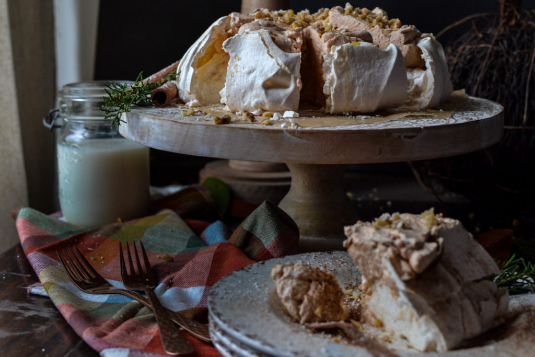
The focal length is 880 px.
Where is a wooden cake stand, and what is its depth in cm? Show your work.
Pixel: (322, 148)
Endpoints: (127, 137), (499, 137)
Apparent size = 499 - 127 = 372 px
Actual size ≈ 26.5 cm
Depth = focal length × actual size / apparent size = 880 × 26.5 / 372 = 62.7 cm
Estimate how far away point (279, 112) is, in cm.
66.9
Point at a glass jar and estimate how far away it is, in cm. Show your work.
Pixel: (97, 161)
Endpoints: (73, 83), (115, 220)
Apparent size = √((115 - 73)² + (220 - 83)²) = 143 px
Actual size ≈ 13.6 cm
Depth = focal length × actual size / apparent size = 880 × 13.6 / 143 = 83.7 cm
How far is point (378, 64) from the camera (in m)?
0.663
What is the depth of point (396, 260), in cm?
50.6
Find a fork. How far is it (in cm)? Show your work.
Pixel: (104, 286)
Endpoints: (56, 252), (210, 340)
Apparent size = √((210 - 56)² + (340 - 252)²) = 177 px
Actual size ≈ 13.5 cm
Depth = focal length × actual size / apparent size = 880 × 13.5 / 177 = 67.1 cm
